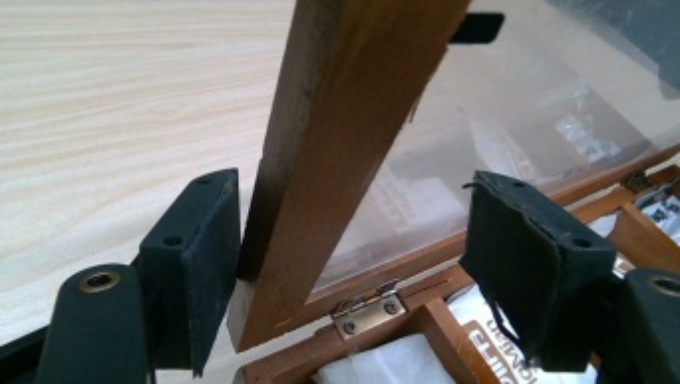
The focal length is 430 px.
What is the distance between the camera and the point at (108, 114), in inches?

Approx. 8.9 inches.

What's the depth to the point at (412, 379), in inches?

Approx. 5.2 inches.

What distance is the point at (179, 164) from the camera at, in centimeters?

Approx. 21.7 centimeters.

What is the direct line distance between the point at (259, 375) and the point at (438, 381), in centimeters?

Approx. 5.5 centimeters.

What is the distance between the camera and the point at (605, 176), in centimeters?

Approx. 19.9 centimeters.

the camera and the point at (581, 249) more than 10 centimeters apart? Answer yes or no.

No.

